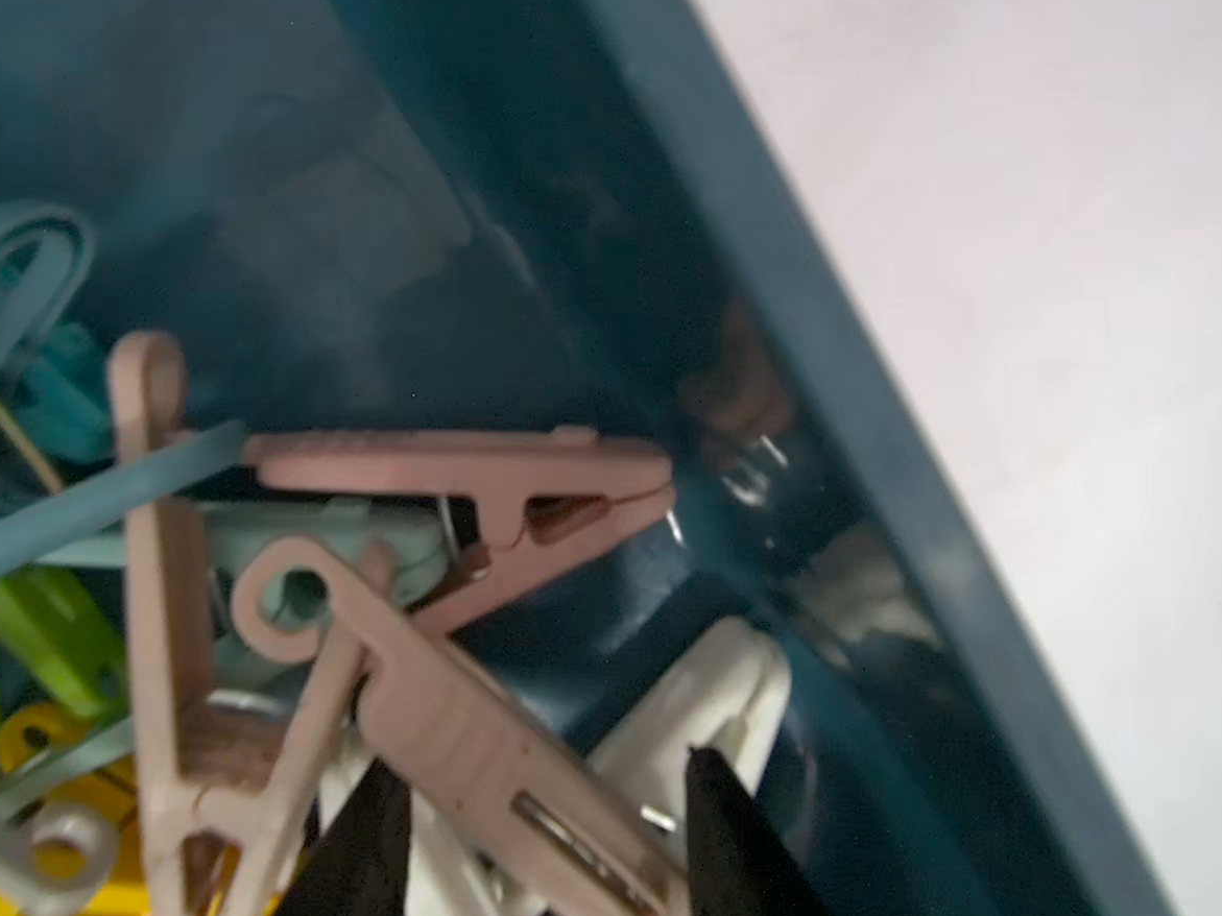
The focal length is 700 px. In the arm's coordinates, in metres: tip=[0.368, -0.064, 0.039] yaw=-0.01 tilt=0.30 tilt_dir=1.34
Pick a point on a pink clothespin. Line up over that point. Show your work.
Pink clothespin: at (499, 748)
Where the gripper would land: (551, 796)
Offset right in the image ~ -0.007 m
Offset up in the image ~ 0.010 m
Image right, in the arm's axes = (cos(yaw), sin(yaw)) = (cos(-0.01), sin(-0.01)) = (1.000, -0.010)
Image up, in the arm's axes = (-sin(yaw), cos(yaw)) = (0.010, 1.000)
Move = offset right * image right + offset up * image up = -0.007 * (1.000, -0.010) + 0.010 * (0.010, 1.000) = (-0.007, 0.010) m
Goal = tip + move = (0.368, -0.064) + (-0.007, 0.010) = (0.361, -0.054) m
Length of the move = sqrt((-0.007)**2 + 0.010**2) = 0.012 m
Lined up before the move (within 0.02 m)? 0.012 < 0.02, so yes
